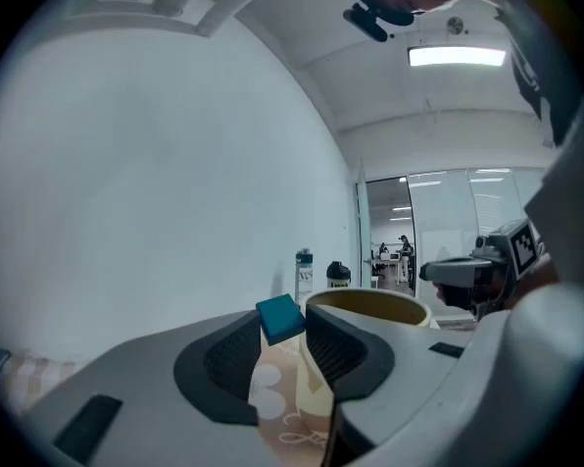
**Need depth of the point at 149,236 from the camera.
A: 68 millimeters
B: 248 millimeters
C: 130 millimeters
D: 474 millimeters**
B: 248 millimeters

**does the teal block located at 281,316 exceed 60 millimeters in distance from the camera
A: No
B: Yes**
B: Yes

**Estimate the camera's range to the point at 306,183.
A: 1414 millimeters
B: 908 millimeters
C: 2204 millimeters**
B: 908 millimeters

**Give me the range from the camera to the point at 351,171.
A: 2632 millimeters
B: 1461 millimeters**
A: 2632 millimeters

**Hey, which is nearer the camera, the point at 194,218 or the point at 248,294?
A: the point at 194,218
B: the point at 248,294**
A: the point at 194,218

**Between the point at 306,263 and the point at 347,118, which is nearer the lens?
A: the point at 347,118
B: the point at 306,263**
B: the point at 306,263

